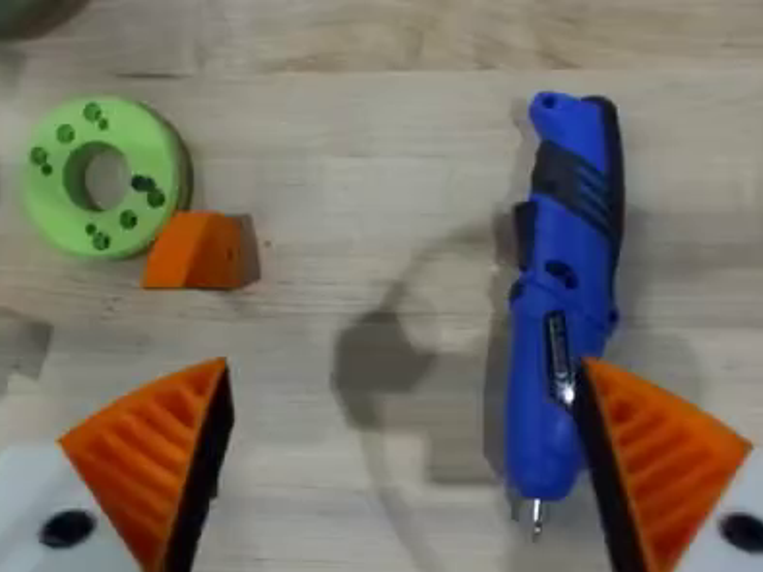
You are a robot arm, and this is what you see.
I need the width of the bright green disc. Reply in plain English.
Width-wise, the bright green disc comes in at 9.0cm.

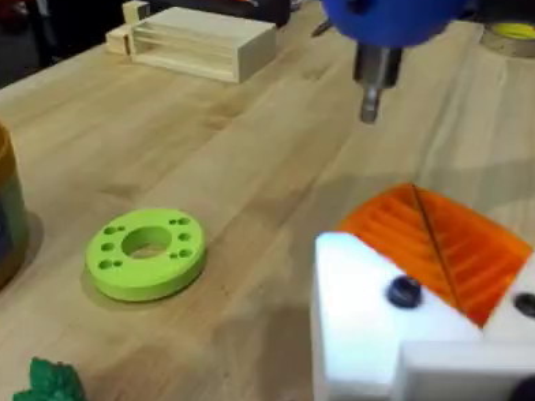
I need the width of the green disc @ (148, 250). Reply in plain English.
Width-wise, the green disc @ (148, 250) comes in at 8.7cm.

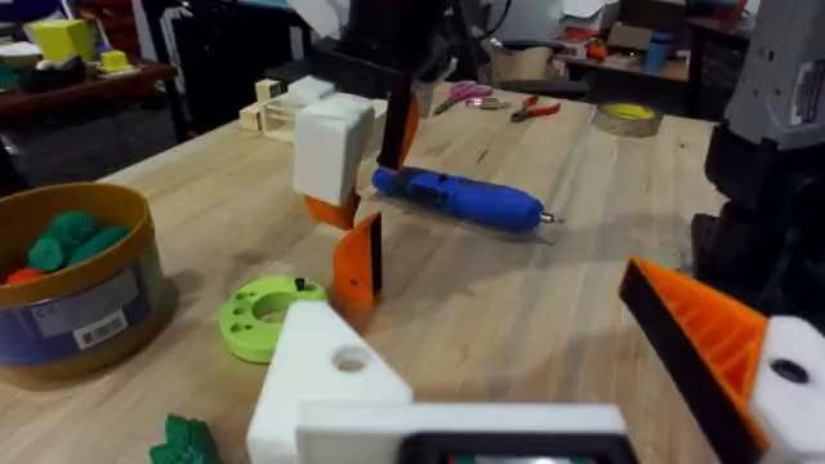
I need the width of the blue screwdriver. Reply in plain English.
Width-wise, the blue screwdriver comes in at 4.3cm.

